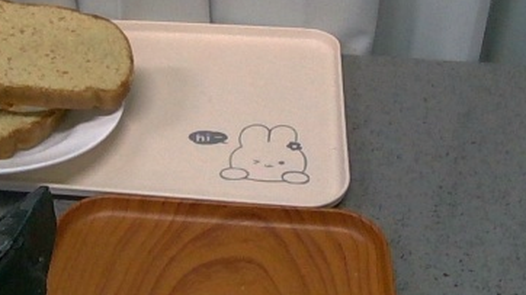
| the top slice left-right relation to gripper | left |
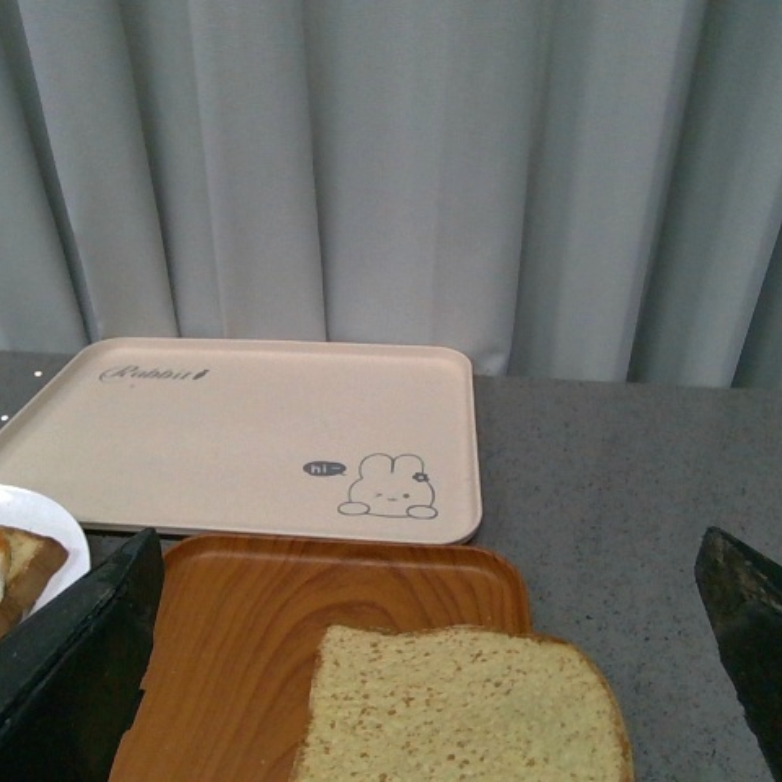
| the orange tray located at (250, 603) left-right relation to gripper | left |
